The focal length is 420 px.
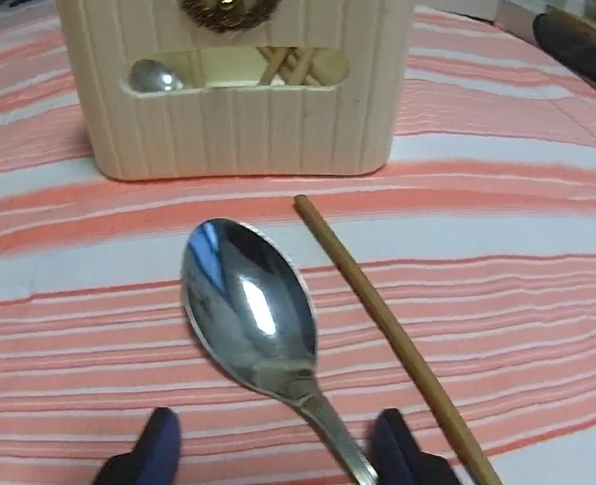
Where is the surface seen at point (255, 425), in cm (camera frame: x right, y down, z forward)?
(-1.2, 5.3, 11.5)

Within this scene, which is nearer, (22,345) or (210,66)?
(22,345)

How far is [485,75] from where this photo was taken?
35.0 centimetres

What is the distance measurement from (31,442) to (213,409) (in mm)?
63

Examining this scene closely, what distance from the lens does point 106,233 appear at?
0.174 meters

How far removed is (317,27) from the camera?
0.156 metres

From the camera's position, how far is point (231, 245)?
0.135m

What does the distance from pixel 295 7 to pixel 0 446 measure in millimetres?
191

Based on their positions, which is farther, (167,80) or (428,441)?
(167,80)

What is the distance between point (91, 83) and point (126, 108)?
0.021 m

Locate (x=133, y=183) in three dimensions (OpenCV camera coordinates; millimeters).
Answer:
(-83, -32, 203)

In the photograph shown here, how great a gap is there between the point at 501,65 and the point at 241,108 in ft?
1.107

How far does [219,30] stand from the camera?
0.152 m

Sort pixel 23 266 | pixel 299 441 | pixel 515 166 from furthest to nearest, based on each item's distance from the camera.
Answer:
pixel 515 166
pixel 23 266
pixel 299 441

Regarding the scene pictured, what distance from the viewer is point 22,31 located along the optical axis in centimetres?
42.8

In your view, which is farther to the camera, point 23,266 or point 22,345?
point 23,266

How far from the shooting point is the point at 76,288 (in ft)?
0.494

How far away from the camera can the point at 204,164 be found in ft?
0.650

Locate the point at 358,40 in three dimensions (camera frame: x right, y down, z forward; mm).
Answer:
(25, -84, 160)

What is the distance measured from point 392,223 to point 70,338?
139 mm

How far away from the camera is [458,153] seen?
0.234 meters

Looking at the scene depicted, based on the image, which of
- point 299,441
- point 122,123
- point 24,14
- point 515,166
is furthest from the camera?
point 24,14
